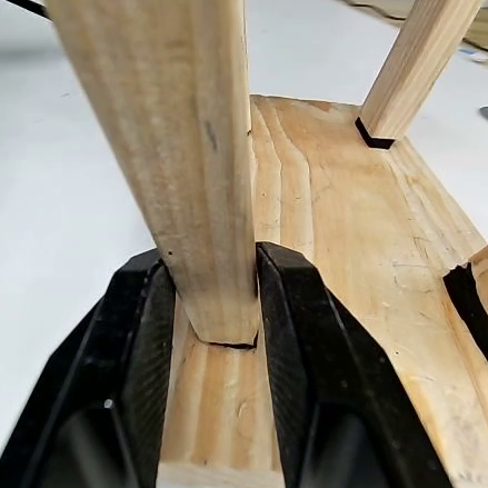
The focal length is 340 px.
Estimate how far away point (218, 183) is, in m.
0.06
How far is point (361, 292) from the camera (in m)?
0.13
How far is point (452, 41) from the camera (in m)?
0.18
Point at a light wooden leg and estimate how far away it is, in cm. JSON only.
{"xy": [447, 3], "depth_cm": 16.4}
